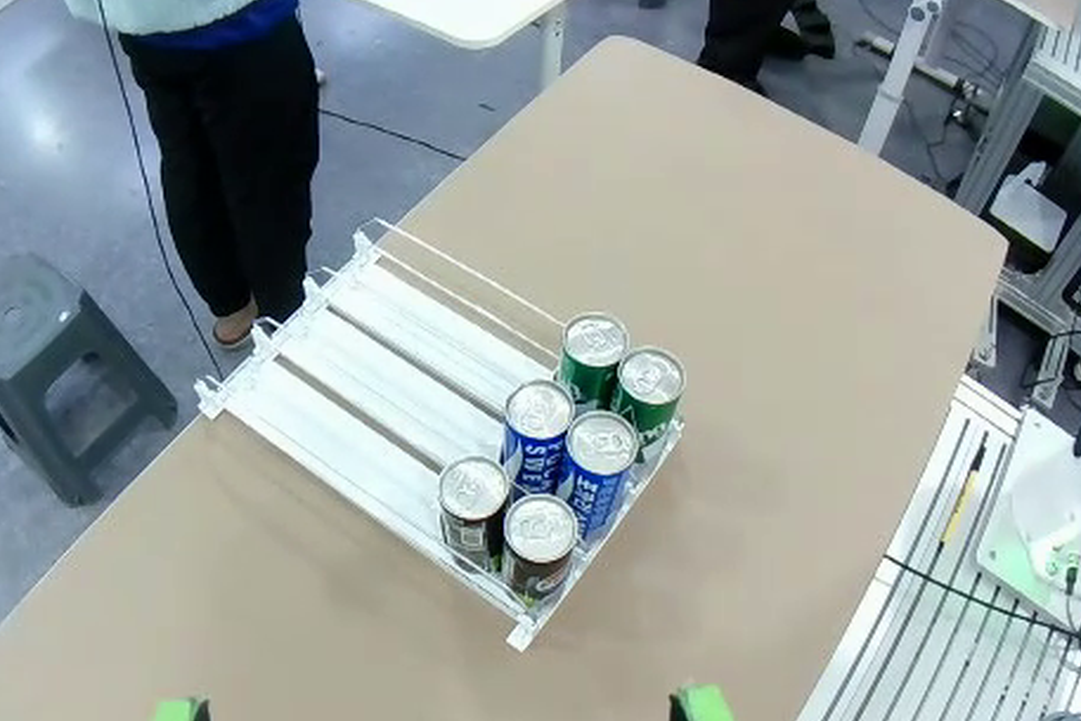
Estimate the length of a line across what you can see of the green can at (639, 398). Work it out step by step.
Real span ≈ 4.9 cm
Endpoints: (615, 393), (677, 408)
Span in pixels = √((677 − 615)² + (408 − 393)²) = 64 px
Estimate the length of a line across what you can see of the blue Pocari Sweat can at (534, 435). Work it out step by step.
Real span ≈ 4.3 cm
Endpoints: (506, 430), (564, 442)
Span in pixels = √((564 − 506)² + (442 − 430)²) = 59 px
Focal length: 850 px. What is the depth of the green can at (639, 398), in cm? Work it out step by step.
Distance = focal length × real span ÷ span in pixels = 850 × 4.9 ÷ 64 = 65.1 cm
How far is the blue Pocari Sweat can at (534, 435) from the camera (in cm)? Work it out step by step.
Distance = focal length × real span ÷ span in pixels = 850 × 4.3 ÷ 59 = 61.9 cm
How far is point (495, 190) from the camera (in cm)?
91.2
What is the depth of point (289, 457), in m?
0.768
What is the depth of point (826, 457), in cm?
74.6
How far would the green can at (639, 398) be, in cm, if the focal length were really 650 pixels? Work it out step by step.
Distance = focal length × real span ÷ span in pixels = 650 × 4.9 ÷ 64 = 49.8 cm
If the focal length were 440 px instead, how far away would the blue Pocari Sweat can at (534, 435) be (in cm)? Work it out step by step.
Distance = focal length × real span ÷ span in pixels = 440 × 4.3 ÷ 59 = 32.1 cm
